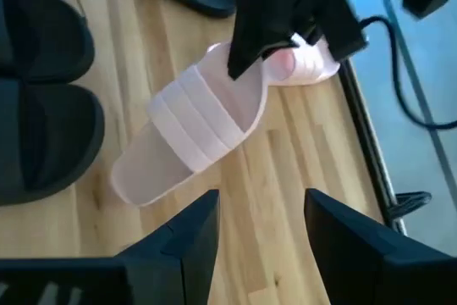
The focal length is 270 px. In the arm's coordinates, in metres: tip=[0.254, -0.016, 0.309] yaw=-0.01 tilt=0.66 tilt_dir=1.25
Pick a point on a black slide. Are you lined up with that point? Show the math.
Black slide: pixel (34, 125)
Where the gripper would land if lowered vertically: (196, 219)
Gap right in the picture ≈ -0.156 m
Gap up in the picture ≈ 0.069 m
Picture right, in the arm's axes = (cos(yaw), sin(yaw)) = (cos(-0.01), sin(-0.01)) = (1.000, -0.010)
Picture up, in the arm's axes = (-sin(yaw), cos(yaw)) = (0.010, 1.000)
Move = gap right × picture right + gap up × picture up = -0.156 × (1.000, -0.010) + 0.069 × (0.010, 1.000) = (-0.155, 0.071) m
Goal = tip + move = (0.254, -0.016) + (-0.155, 0.071) = (0.099, 0.055) m
Length of the move = √((-0.155)² + 0.071²) = 0.170 m
Lined up (within 0.02 m)? 0.170 ≥ 0.02, so no
